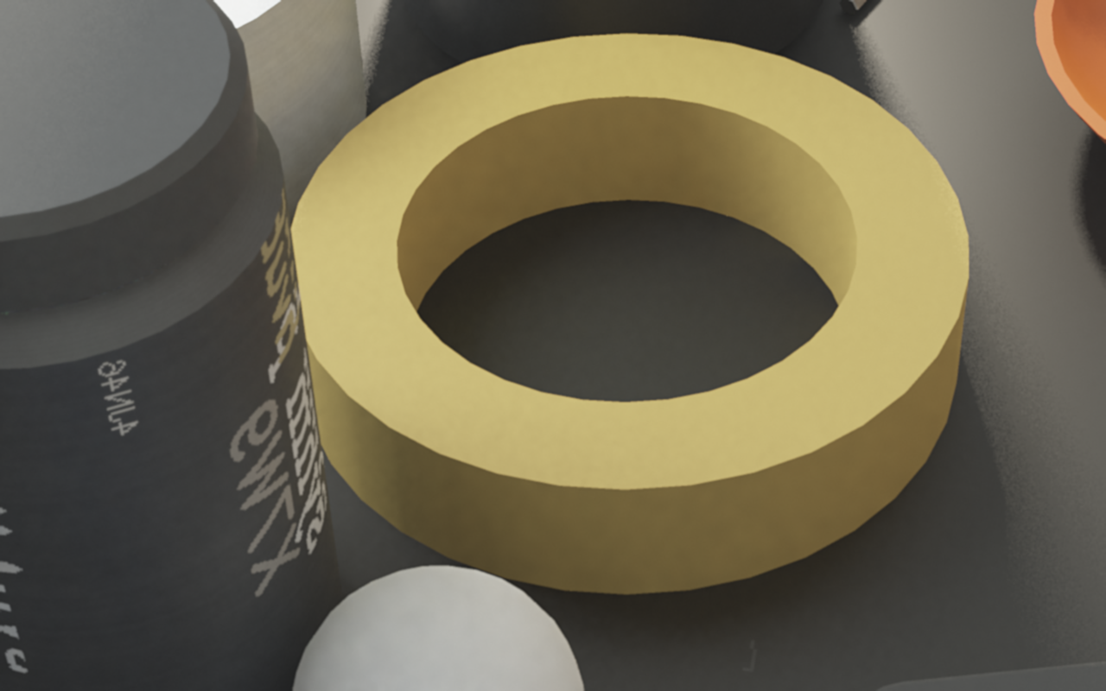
Prompt: So which is further, pixel (10, 299) or pixel (893, 420)?
Response: pixel (893, 420)

Prompt: Pixel (417, 5): less than 27 centimetres from camera?
Response: no

Prompt: what depth is pixel (419, 155) at
Response: 42.3 centimetres

Prompt: Taking depth into account, what's the distance between pixel (880, 311) and pixel (417, 5)?
Response: 13.8 centimetres

Prompt: If I'm looking through this camera, how far away is pixel (123, 26)?
Response: 30.9 centimetres

Prompt: How far off is pixel (880, 311) from whoever took this picture?
Response: 39.1 centimetres

Prompt: What depth would a depth sensor at the camera report for pixel (270, 128)?
Response: 42.9 centimetres

Prompt: How much distance lies between pixel (419, 155) and pixel (270, 128), point to point?
Response: 2.8 centimetres

